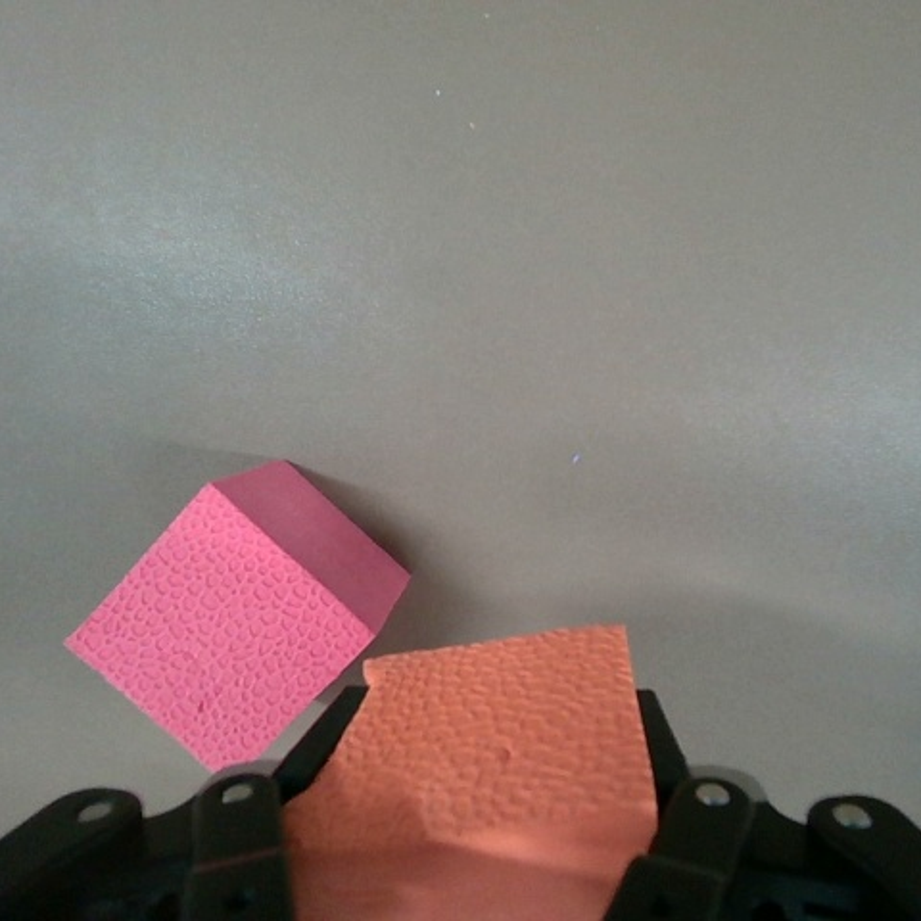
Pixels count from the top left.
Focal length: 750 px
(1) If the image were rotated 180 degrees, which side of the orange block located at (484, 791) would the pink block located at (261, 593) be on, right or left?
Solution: right
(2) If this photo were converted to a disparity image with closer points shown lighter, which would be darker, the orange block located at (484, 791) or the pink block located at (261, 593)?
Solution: the pink block
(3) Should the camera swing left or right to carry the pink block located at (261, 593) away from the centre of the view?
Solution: right
